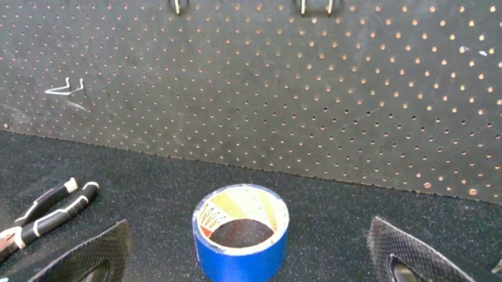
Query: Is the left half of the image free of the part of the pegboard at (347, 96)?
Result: yes
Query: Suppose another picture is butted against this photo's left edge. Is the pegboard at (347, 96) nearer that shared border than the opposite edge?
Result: no
